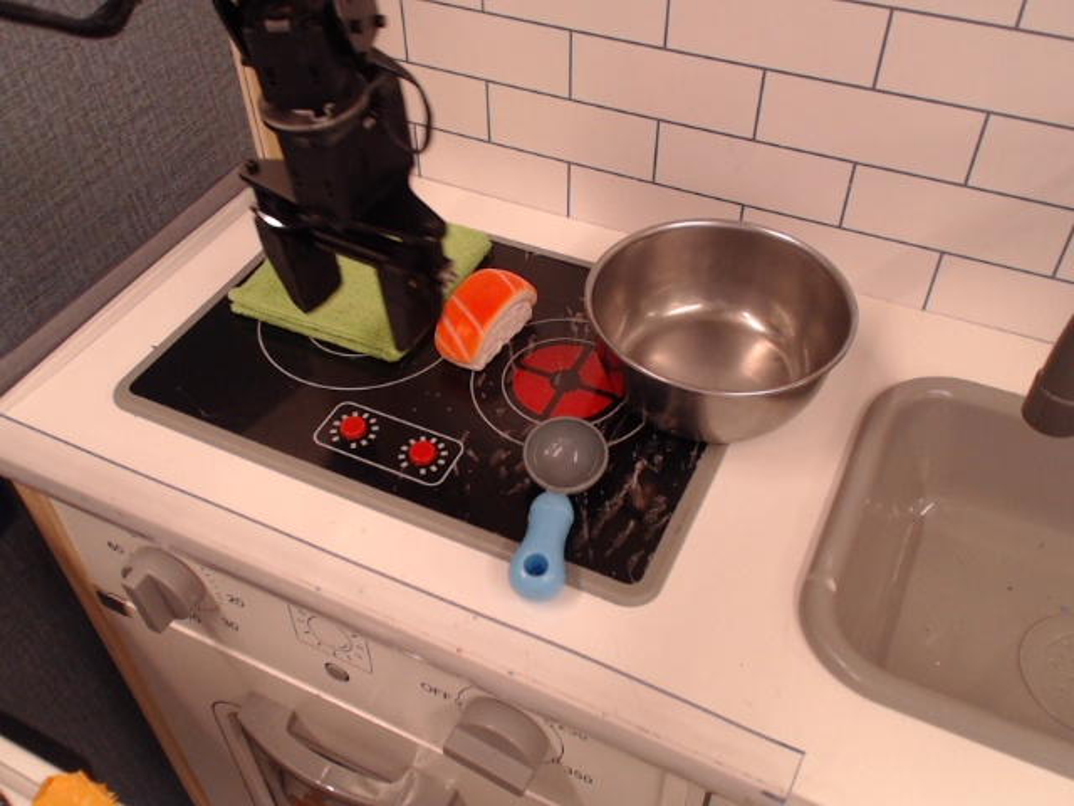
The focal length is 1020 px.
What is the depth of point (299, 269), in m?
0.437
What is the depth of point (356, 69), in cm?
37.4
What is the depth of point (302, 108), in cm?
36.1
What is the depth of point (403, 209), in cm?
39.2
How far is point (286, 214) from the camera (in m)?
0.424
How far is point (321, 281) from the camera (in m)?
0.452
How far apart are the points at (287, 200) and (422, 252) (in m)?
0.061
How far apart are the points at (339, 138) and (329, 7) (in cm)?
4.5
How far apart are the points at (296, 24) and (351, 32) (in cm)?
1.8
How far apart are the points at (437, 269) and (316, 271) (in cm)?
7.9
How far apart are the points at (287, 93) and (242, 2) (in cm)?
3.4
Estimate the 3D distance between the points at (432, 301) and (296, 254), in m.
0.062
